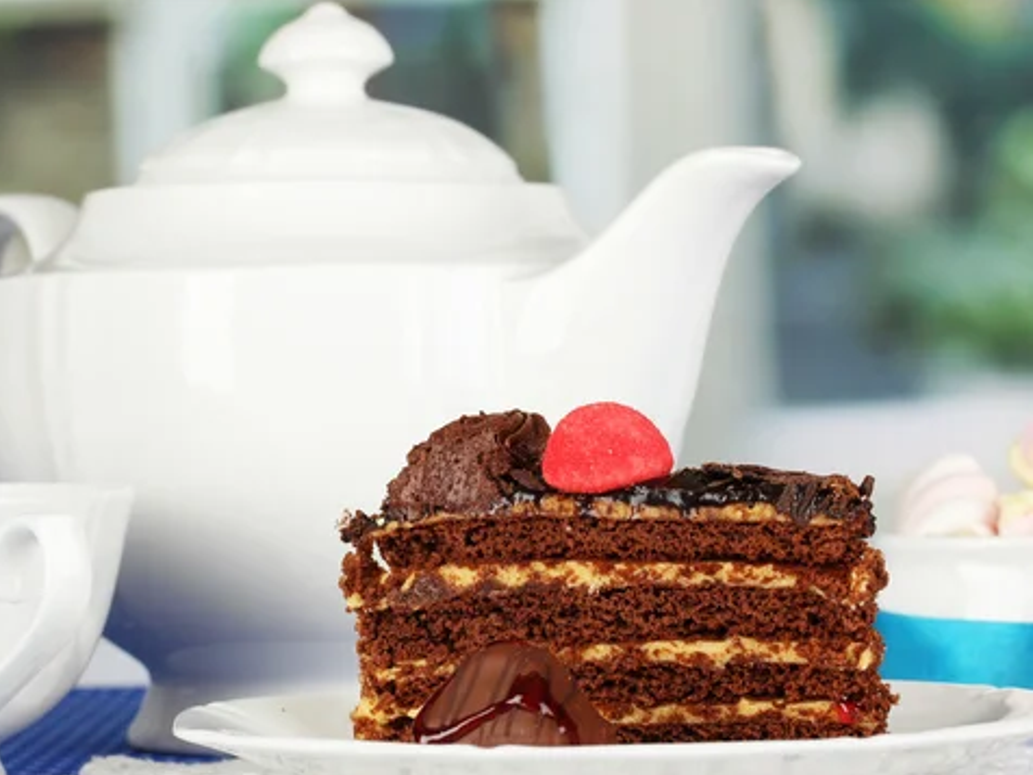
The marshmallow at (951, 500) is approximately two centimetres in width.
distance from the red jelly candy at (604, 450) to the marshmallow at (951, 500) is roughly sixteen centimetres
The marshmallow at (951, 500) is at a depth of seventy-three centimetres.
